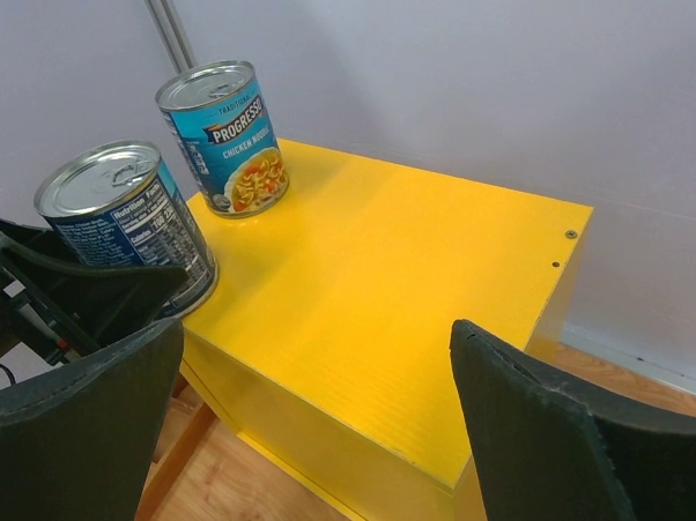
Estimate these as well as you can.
Operator: Sweeping a ruler's edge top-to-bottom across the picture, which object does it meet first, the silver-topped can seen at (x=112, y=202) or the Progresso Chicken Noodle can seen at (x=213, y=108)?
Robot: the Progresso Chicken Noodle can
Operator: Suppose a robot must pull the Progresso Chicken Noodle can seen at (x=213, y=108), not push it, so it lines up with the image centre. Which side of the Progresso Chicken Noodle can seen at (x=213, y=108) should the gripper hold, right or left?
Robot: right
Operator: To keep clear of the silver-topped can seen at (x=112, y=202), which way should the gripper head, left or right, from the camera's view?
Robot: right
